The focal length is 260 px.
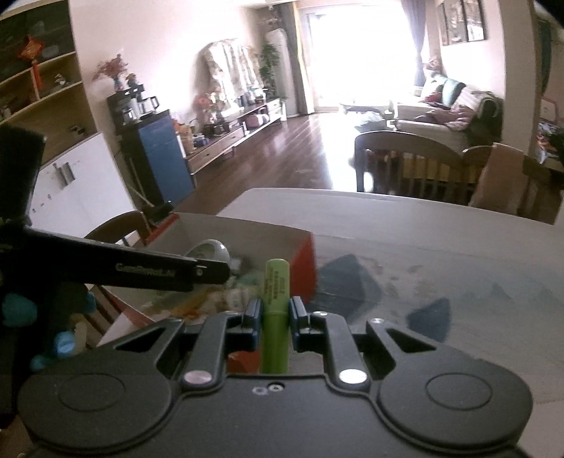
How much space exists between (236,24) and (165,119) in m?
2.53

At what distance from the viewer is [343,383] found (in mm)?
55

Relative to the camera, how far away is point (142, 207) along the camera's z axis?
2228 mm

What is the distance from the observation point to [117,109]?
1.83 meters

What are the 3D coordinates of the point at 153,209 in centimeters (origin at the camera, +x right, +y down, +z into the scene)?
(-112.4, -29.8, 219.3)

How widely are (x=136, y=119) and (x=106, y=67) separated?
0.63 meters

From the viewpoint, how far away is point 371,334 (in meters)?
0.08

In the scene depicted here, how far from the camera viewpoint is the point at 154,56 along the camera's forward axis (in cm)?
205.7

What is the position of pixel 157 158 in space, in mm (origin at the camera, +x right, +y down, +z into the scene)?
(-1066, -748, 2091)

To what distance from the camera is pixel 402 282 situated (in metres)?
0.40

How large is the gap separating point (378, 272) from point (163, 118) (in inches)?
91.66

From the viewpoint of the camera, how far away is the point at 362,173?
1059 millimetres

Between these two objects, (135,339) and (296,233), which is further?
(296,233)

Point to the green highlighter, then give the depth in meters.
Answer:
[277,292], 0.133 meters

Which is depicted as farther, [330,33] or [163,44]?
[330,33]

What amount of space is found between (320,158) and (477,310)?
9.002 feet

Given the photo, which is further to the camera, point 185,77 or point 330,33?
point 330,33

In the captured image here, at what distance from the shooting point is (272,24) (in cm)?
350.5
